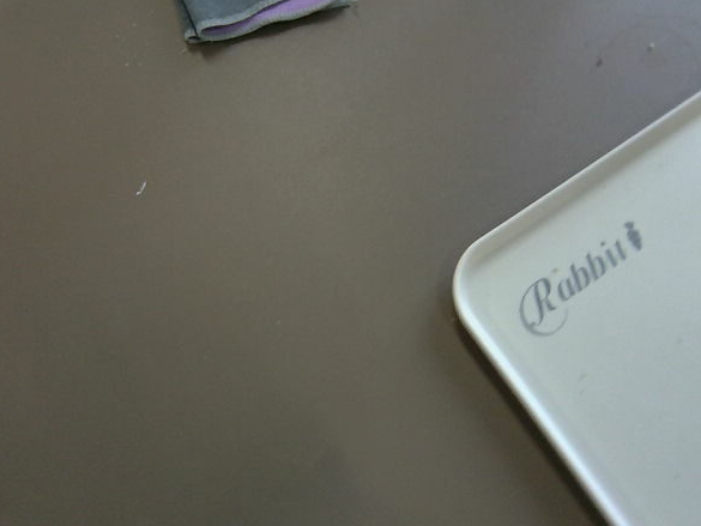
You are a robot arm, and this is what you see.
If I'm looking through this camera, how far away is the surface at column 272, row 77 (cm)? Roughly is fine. It's roughly 37 cm from the lens.
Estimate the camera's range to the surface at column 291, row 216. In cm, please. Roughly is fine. Looks like 34 cm.
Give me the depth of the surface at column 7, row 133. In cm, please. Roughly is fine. I'd estimate 37 cm.
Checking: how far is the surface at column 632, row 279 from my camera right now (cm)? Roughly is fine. 31 cm.
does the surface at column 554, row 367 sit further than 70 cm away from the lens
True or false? False.
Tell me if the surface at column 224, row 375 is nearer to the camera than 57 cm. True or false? True.
